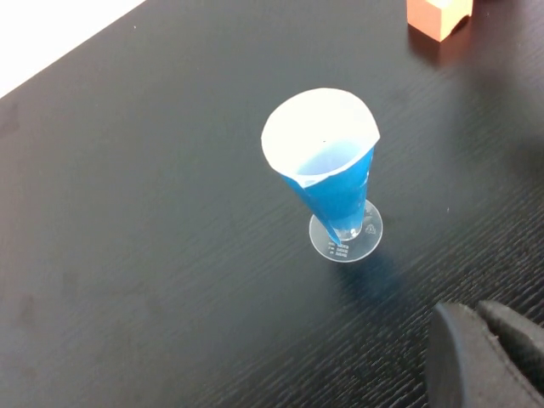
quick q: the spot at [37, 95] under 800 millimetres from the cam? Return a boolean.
True

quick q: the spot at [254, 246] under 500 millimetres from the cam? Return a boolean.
True

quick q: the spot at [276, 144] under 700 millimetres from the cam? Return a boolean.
True

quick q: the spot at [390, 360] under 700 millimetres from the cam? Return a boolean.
True

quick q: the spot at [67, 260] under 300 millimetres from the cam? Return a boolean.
False

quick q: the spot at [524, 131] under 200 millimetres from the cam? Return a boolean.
False

